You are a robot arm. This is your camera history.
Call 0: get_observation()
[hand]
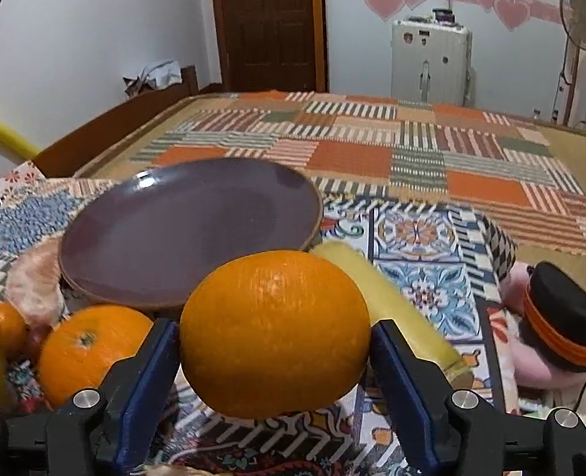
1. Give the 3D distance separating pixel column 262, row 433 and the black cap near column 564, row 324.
317 mm
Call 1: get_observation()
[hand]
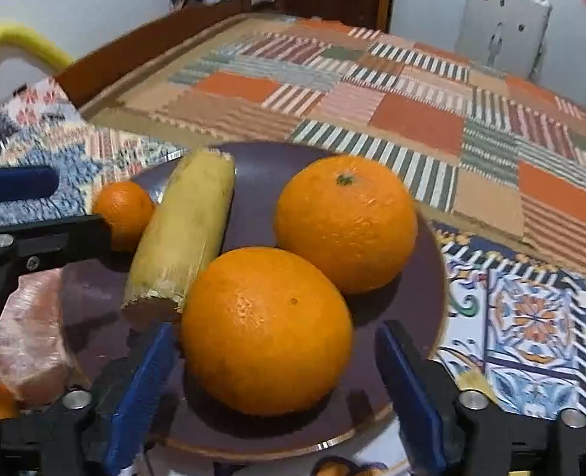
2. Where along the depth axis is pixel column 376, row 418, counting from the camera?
123 mm
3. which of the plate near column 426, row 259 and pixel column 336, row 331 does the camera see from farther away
the plate near column 426, row 259
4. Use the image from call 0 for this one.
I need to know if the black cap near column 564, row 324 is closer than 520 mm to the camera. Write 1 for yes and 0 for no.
1
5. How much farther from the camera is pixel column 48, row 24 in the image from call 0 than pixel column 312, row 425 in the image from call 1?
1029 mm
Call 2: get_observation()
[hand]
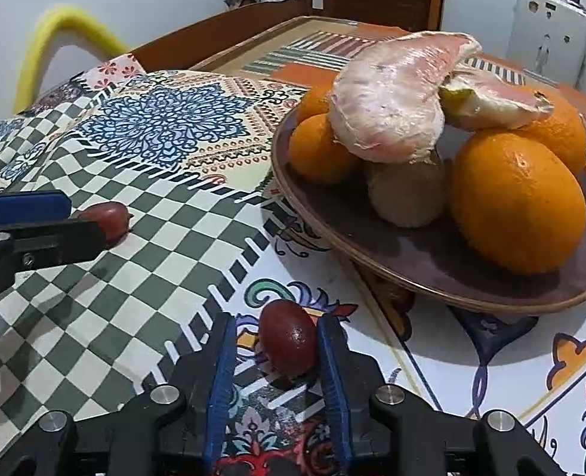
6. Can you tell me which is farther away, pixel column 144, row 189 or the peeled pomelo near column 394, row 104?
pixel column 144, row 189
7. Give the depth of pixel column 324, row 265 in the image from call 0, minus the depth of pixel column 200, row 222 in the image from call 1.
-57 mm
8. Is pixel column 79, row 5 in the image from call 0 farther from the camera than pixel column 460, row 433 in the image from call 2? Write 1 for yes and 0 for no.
1
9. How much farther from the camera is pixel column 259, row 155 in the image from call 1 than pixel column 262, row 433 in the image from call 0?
90 mm
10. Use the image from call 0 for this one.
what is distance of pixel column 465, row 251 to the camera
243 mm
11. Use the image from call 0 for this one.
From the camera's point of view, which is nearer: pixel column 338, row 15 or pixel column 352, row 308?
pixel column 352, row 308
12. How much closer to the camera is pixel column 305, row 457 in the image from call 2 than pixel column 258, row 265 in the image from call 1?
25 mm
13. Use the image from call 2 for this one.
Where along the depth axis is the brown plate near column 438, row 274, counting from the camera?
133 mm
